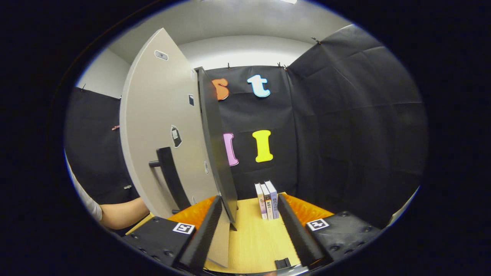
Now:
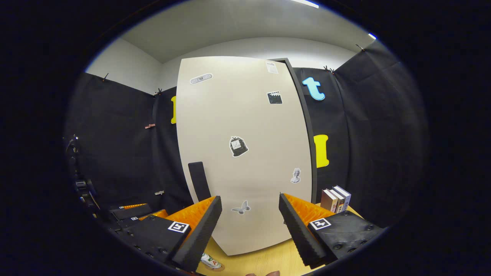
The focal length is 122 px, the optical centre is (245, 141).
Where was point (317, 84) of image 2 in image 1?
[264, 81]
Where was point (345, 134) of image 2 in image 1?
[291, 129]
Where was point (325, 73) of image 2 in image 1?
[277, 70]
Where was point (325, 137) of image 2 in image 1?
[267, 132]
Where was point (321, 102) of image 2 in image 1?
[265, 98]
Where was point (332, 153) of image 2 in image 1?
[276, 148]
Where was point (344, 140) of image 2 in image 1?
[290, 135]
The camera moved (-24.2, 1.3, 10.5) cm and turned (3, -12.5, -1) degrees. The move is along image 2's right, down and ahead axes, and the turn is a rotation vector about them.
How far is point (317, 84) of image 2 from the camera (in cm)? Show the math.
Same point in image 1: (264, 81)
Lens distortion: too large to triangulate
Depth by eye ~ 82.3 cm
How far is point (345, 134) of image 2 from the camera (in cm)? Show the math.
Same point in image 1: (291, 129)
Lens distortion: too large to triangulate
Depth by eye ~ 78.1 cm
